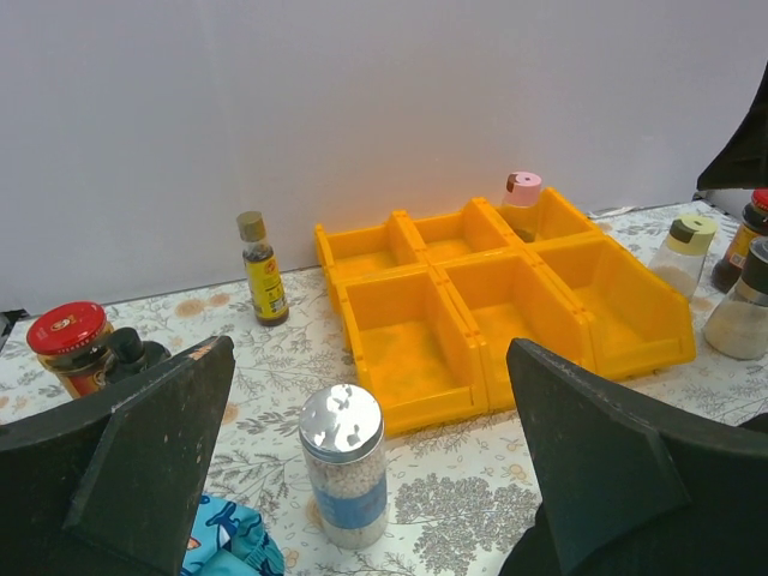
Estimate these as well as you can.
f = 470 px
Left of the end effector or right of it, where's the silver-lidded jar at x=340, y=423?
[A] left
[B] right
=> A
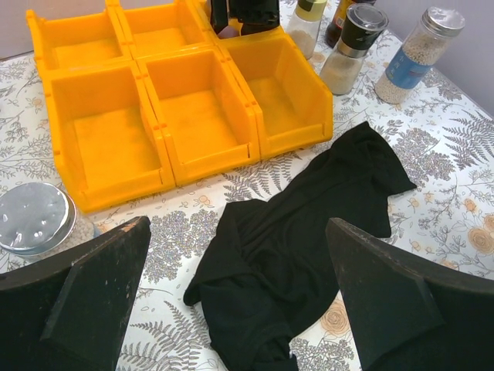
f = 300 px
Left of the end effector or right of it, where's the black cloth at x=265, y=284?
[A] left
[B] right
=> B
